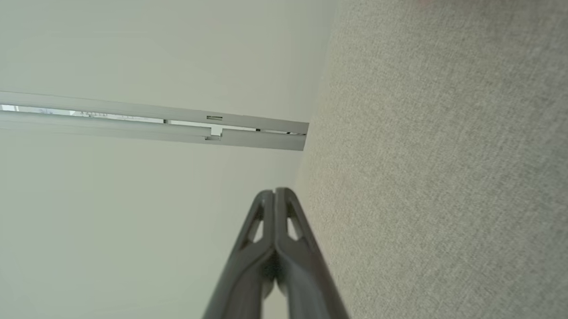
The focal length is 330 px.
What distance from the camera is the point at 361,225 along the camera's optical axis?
262 millimetres

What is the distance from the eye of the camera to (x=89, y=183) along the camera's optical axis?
28.81 inches

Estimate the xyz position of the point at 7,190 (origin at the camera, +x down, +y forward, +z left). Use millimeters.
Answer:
(70, 699, 622)

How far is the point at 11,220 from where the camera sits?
2.406 feet

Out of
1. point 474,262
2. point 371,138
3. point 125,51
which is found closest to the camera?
point 474,262

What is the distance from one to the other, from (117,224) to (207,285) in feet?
1.061

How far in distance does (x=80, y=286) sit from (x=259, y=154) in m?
0.621

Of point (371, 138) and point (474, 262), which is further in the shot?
point (371, 138)

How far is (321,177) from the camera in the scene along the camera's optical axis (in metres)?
0.358

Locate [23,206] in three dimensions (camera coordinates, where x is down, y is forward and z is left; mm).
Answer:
(110, 724, 605)

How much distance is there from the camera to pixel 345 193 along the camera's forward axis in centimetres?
29.7

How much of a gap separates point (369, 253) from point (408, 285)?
0.047 metres

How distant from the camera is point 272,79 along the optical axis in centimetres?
72.3

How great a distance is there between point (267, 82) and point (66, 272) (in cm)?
72.3

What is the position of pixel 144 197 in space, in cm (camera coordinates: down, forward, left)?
(9.2, 77.6, 33.3)

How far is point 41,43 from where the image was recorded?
0.601 m

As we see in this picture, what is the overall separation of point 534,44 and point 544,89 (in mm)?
21

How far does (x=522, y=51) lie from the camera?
149 mm

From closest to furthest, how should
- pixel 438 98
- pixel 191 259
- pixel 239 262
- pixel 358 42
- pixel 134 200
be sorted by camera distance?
1. pixel 239 262
2. pixel 438 98
3. pixel 358 42
4. pixel 134 200
5. pixel 191 259

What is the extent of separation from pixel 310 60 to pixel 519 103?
0.602 m

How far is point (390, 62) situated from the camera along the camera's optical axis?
247mm

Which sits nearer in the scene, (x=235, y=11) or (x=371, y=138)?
(x=371, y=138)
